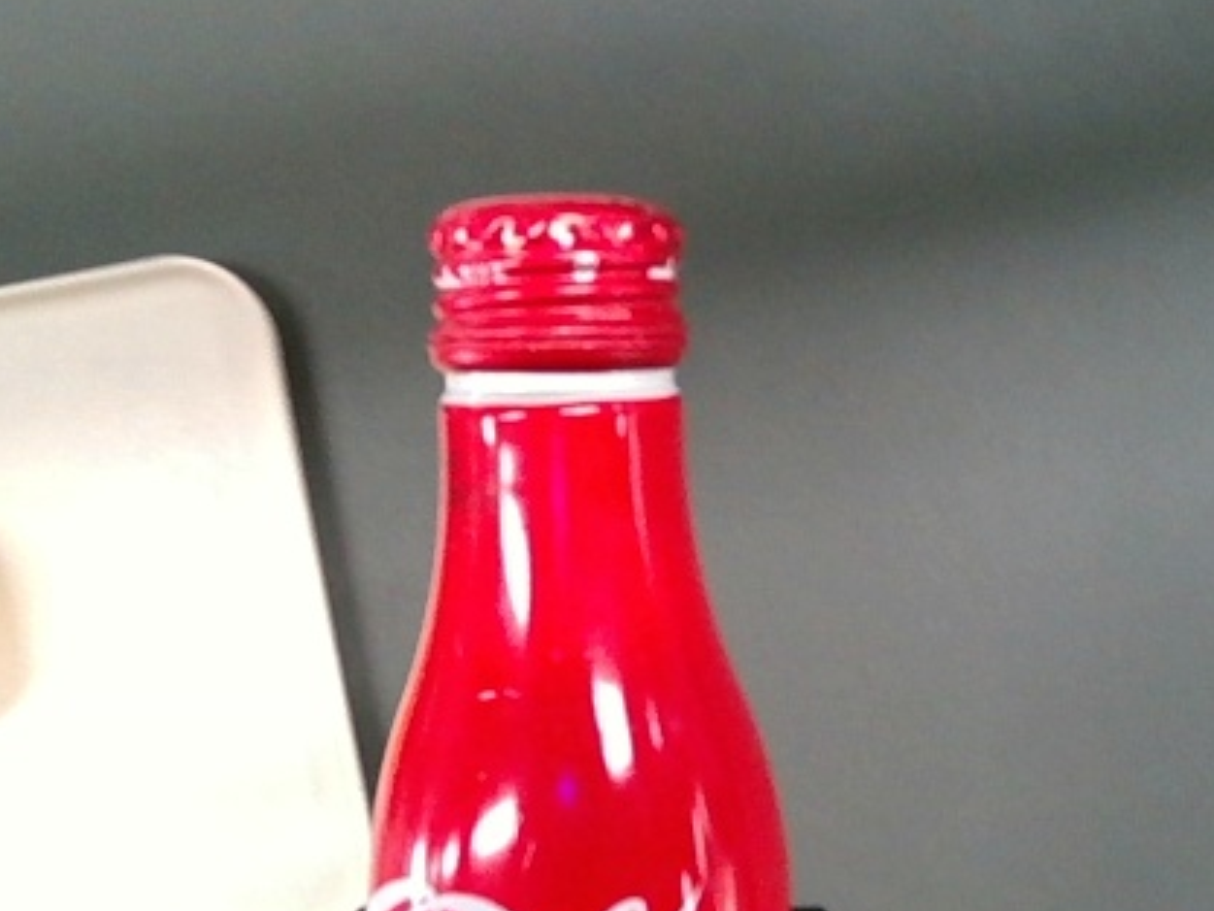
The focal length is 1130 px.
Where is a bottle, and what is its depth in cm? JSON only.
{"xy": [580, 894], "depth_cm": 11.1}
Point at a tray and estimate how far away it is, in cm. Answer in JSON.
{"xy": [132, 807], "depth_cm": 42.9}
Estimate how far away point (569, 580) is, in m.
0.113
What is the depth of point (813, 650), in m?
0.420
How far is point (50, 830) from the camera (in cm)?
43.1
